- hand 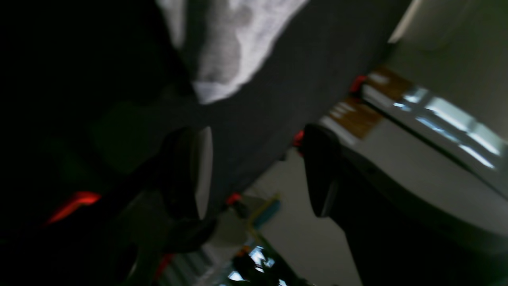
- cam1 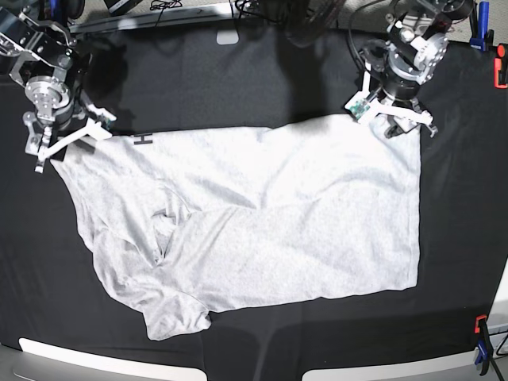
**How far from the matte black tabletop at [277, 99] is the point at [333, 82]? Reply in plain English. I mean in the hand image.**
Just about 208 mm.

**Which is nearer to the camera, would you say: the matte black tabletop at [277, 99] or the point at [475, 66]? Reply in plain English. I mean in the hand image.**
The matte black tabletop at [277, 99] is nearer the lens.

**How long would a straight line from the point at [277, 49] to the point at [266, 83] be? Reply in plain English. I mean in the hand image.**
Roughly 47 mm in a straight line.

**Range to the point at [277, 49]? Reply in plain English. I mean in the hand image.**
Around 228 mm.

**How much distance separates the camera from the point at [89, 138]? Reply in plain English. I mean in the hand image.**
147 mm.

